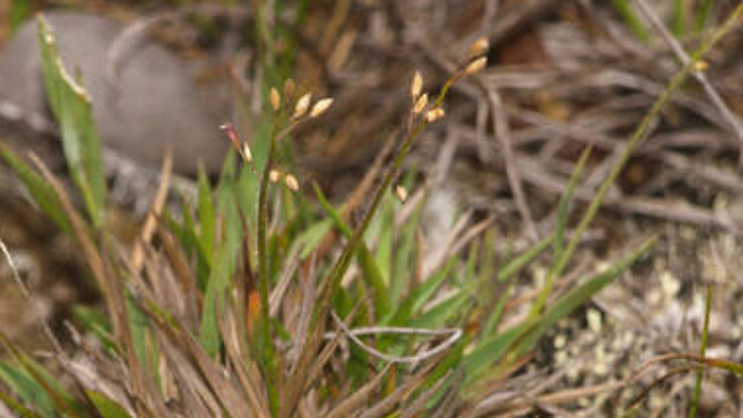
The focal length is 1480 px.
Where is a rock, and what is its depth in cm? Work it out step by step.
Position in the image: (126, 89)
Opposite edges: (8, 44), (227, 140)
Apparent span = sqrt((227 - 8)^2 + (140 - 44)^2) = 239 px
Real span ≈ 4.0 cm
Depth = focal length * real span / apparent span = 1480 * 4.0 / 239 = 24.8 cm
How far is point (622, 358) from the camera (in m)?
0.22
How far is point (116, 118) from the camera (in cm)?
24.7
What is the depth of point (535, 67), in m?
0.26
